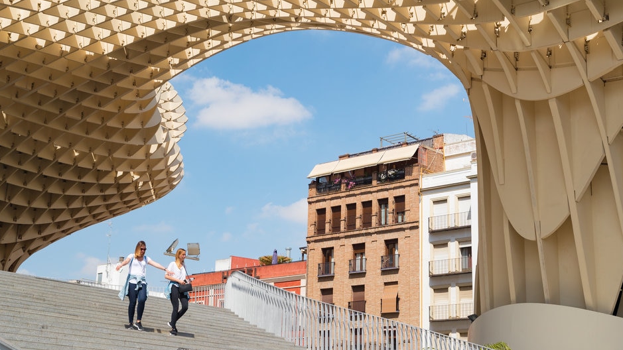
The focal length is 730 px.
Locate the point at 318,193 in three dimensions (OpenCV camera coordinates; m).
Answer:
(0.54, 1.48, 59.21)

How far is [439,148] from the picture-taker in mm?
56175

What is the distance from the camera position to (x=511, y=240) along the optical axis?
21.9m

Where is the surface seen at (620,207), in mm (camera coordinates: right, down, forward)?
(8170, 852, 19337)

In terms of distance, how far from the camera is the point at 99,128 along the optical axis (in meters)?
37.1

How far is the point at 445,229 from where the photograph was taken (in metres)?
48.9

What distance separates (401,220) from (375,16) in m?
31.0

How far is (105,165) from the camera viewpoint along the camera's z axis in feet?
134

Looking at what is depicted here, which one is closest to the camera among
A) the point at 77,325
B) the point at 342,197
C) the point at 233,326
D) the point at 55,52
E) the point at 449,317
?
the point at 77,325

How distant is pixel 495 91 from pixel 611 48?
13.7 feet

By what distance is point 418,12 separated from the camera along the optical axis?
22140mm

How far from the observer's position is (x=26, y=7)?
27.4 meters

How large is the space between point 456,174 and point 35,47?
2981 cm

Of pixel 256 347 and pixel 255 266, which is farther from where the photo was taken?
pixel 255 266

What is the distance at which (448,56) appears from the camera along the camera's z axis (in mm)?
22757

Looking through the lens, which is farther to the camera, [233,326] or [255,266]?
[255,266]

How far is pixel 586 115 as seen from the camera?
2037 centimetres

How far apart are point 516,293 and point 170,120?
2644 cm

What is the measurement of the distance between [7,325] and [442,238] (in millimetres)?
39819

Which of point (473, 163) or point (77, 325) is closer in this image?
point (77, 325)

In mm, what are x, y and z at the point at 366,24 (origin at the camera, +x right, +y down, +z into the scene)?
(1864, -5106, 24754)

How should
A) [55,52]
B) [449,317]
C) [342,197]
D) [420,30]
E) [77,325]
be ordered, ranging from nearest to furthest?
[77,325] < [420,30] < [55,52] < [449,317] < [342,197]

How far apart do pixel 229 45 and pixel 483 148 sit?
13121 millimetres
